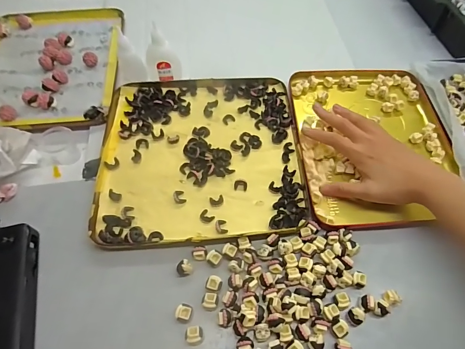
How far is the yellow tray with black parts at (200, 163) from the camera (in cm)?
40.9
